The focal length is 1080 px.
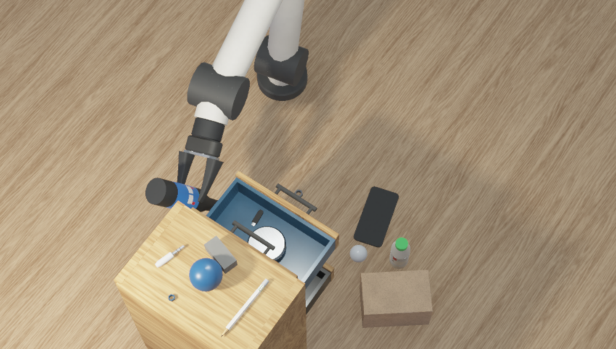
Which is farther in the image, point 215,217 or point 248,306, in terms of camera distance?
point 215,217

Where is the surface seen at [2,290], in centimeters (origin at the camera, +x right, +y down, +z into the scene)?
(-74.3, 28.2, 263.7)

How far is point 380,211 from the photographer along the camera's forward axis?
2712 millimetres

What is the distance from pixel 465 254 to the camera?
2.670 meters

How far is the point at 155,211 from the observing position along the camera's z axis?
272.5cm

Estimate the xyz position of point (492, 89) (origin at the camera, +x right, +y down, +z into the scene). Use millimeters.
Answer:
(488, -226, 2873)

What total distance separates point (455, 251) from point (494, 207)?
157 mm

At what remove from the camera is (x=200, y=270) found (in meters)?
2.109

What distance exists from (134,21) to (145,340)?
0.941m

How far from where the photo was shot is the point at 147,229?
2.704 meters

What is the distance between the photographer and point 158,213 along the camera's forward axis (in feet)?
8.934

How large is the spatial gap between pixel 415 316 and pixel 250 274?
529mm

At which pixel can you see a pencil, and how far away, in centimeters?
(245, 306), 213.5 centimeters

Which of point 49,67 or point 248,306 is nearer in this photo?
point 248,306

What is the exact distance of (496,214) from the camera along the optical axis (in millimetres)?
2716

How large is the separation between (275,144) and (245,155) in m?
0.085

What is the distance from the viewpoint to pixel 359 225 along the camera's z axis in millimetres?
2697
